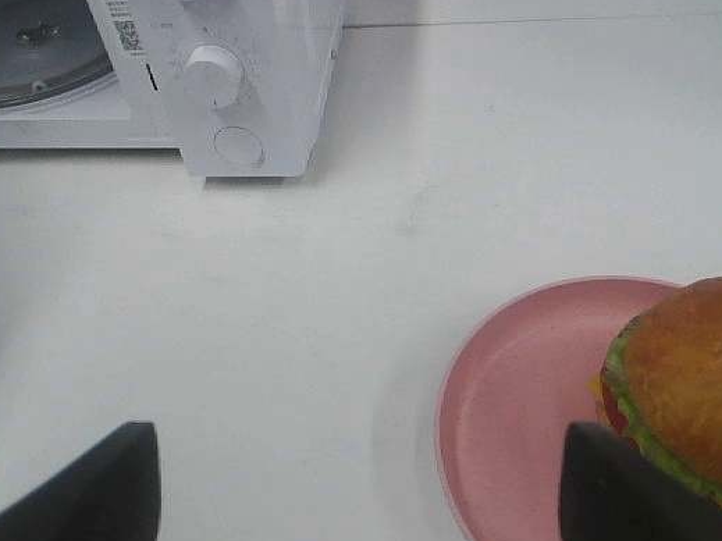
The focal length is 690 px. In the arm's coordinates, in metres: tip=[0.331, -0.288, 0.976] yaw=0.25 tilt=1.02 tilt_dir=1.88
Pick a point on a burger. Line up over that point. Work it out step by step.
Burger: pixel (717, 391)
Spot straight below the gripper: below the image
Offset right in the image ≈ 0.128 m
Offset up in the image ≈ 0.083 m
Image right, in the arm's axes = (cos(yaw), sin(yaw)) = (cos(0.25), sin(0.25)) = (0.969, 0.247)
Image up, in the arm's axes = (-sin(yaw), cos(yaw)) = (-0.247, 0.969)
Move = offset right × image right + offset up × image up = 0.128 × (0.969, 0.247) + 0.083 × (-0.247, 0.969) = (0.104, 0.112) m
Goal = tip + move = (0.331, -0.288) + (0.104, 0.112) = (0.435, -0.176) m
Length of the move = √(0.104² + 0.112²) = 0.153 m
Lined up before the move (within 0.02 m)? 0.153 ≥ 0.02, so no
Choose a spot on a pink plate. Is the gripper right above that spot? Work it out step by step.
Pink plate: pixel (515, 415)
Spot straight below the gripper: below the image
Offset right in the image ≈ 0.069 m
Offset up in the image ≈ 0.129 m
Image right, in the arm's axes = (cos(yaw), sin(yaw)) = (cos(0.25), sin(0.25)) = (0.969, 0.247)
Image up, in the arm's axes = (-sin(yaw), cos(yaw)) = (-0.247, 0.969)
Move = offset right × image right + offset up × image up = 0.069 × (0.969, 0.247) + 0.129 × (-0.247, 0.969) = (0.035, 0.142) m
Goal = tip + move = (0.331, -0.288) + (0.035, 0.142) = (0.366, -0.146) m
Length of the move = √(0.035² + 0.142²) = 0.146 m
Lined up (within 0.02 m)? 0.146 ≥ 0.02, so no
